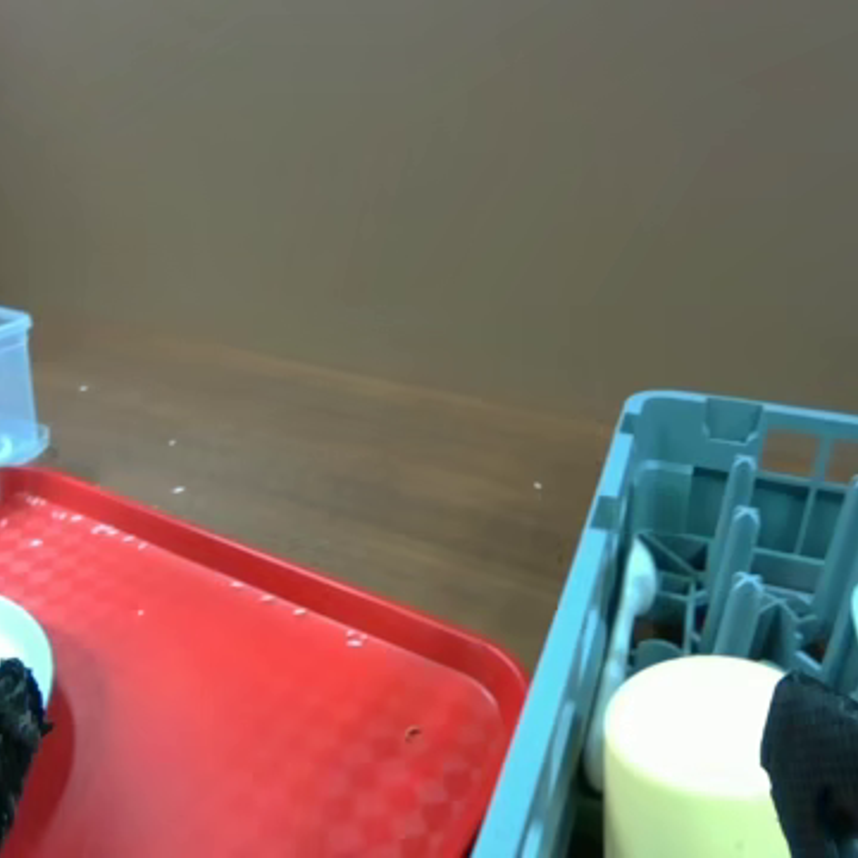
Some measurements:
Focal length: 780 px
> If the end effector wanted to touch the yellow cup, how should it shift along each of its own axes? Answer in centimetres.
right 7.0 cm; down 8.7 cm; forward 6.3 cm
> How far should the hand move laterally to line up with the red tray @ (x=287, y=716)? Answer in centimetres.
left 5.0 cm
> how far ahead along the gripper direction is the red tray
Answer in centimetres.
18.3 cm
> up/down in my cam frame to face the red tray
down
